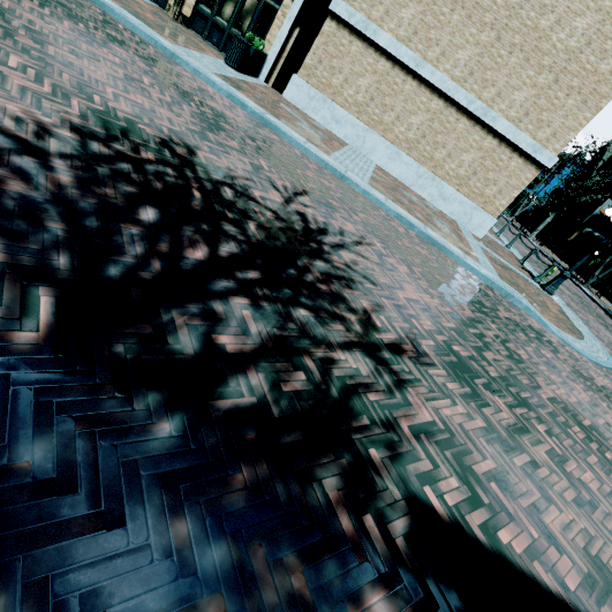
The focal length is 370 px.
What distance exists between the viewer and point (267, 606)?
1.64 metres

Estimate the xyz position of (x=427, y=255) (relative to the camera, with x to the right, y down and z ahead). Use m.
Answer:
(2.59, -1.12, 8.04)

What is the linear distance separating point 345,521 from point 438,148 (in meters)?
14.1

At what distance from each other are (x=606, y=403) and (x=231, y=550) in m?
8.12

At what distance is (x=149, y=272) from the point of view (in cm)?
268

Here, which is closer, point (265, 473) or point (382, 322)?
point (265, 473)

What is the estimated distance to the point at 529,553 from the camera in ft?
9.48

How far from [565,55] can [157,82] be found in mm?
12588

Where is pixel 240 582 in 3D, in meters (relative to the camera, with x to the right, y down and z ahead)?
(-0.29, 1.18, 1.64)

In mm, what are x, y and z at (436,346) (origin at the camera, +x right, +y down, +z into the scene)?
(1610, 484, 4714)

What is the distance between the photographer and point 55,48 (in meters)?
4.81

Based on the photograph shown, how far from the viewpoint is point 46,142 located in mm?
3116

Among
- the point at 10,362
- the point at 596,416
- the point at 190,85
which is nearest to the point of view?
the point at 10,362

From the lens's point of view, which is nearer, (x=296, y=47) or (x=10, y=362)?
(x=10, y=362)

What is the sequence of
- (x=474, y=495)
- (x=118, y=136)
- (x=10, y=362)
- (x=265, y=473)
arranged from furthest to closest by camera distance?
(x=118, y=136) > (x=474, y=495) > (x=265, y=473) > (x=10, y=362)

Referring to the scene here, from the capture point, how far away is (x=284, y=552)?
1.84m

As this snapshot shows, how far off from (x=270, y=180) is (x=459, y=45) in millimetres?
10559

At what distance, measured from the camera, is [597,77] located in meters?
11.7

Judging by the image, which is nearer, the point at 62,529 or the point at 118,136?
the point at 62,529

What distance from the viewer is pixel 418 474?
9.23 ft

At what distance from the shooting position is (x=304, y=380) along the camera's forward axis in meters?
2.82

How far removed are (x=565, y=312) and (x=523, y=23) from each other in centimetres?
921

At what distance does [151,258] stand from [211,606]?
219 centimetres
